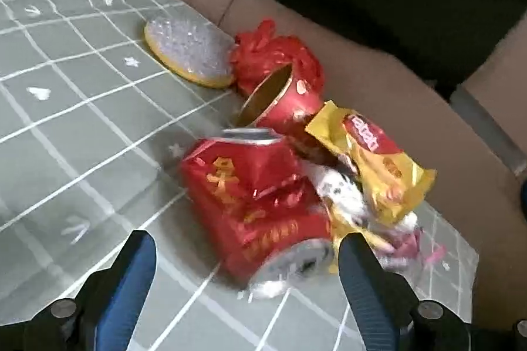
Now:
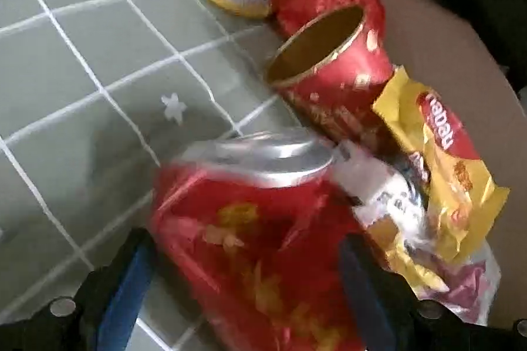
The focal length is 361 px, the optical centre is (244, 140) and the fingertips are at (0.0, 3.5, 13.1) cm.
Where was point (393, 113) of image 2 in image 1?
[323, 132]
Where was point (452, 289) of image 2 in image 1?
[397, 248]
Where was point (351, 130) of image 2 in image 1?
[300, 151]
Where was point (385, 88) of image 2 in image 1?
[316, 117]
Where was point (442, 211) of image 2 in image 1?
[375, 192]
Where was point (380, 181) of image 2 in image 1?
[321, 176]
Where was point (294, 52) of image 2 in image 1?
[252, 105]
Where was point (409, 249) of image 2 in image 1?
[357, 223]
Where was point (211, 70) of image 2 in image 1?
[197, 126]
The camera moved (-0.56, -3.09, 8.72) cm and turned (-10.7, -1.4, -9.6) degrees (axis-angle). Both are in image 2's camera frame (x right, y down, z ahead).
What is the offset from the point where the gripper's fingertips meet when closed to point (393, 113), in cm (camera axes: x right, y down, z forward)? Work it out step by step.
Match in image 1: (323, 132)
Lens distortion: too large to triangulate
Depth ~ 16.7 cm
Right of the camera ~ 7.4 cm
Down from the camera ~ -1.3 cm
Offset = (right, down, depth) - fingertips = (7.4, -1.3, 16.7) - (0.0, 3.5, 13.1) = (7.4, -4.8, 3.6) cm
If I closed now, would that point be between the fingertips? no
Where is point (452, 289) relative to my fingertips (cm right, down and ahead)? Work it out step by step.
Match in image 1: (397, 248)
Lens distortion: too large to triangulate
Depth ~ 16.4 cm
Right of the camera ~ 11.5 cm
Down from the camera ~ 8.3 cm
Offset = (right, down, depth) - fingertips = (11.5, 8.3, 16.4) - (0.0, 3.5, 13.1) = (11.5, 4.8, 3.3) cm
If I closed now, would that point be between the fingertips? no
